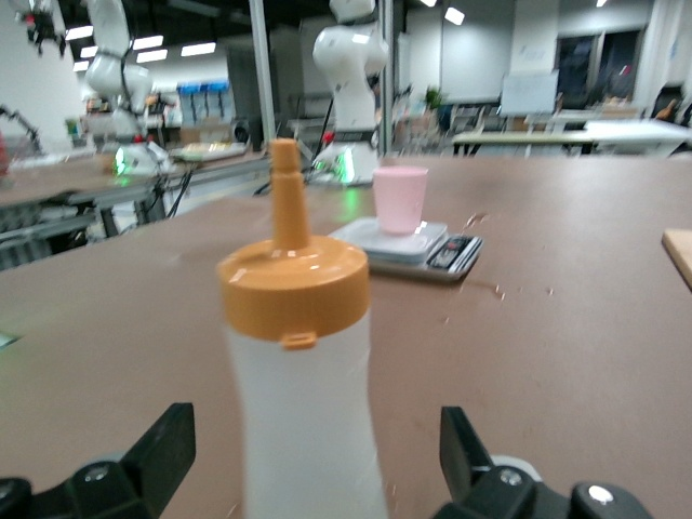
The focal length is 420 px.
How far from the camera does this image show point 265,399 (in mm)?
133

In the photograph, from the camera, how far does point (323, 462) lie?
0.142 m

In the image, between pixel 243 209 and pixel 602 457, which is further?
pixel 243 209

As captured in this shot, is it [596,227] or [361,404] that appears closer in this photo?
[361,404]

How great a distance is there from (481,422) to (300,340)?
8.34 inches

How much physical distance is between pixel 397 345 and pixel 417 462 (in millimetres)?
134

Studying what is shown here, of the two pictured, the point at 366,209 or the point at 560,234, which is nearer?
the point at 560,234

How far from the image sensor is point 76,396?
0.330 m

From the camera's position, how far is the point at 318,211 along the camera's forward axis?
0.892 metres

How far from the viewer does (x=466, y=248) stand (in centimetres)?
56.9

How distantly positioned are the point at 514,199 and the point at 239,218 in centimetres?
59.5

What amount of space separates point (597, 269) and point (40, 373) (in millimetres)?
616

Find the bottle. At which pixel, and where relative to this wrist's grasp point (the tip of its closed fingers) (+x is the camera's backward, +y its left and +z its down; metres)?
(304,369), offset (0.037, 0.003, -0.027)

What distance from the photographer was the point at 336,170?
3.781 ft

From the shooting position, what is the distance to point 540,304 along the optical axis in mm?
446

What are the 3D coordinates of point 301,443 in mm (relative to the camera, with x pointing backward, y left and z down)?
(-138, 16, 60)

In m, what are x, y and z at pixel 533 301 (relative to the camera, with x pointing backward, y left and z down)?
(-0.455, -0.202, 0.044)

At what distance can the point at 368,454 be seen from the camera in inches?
6.26
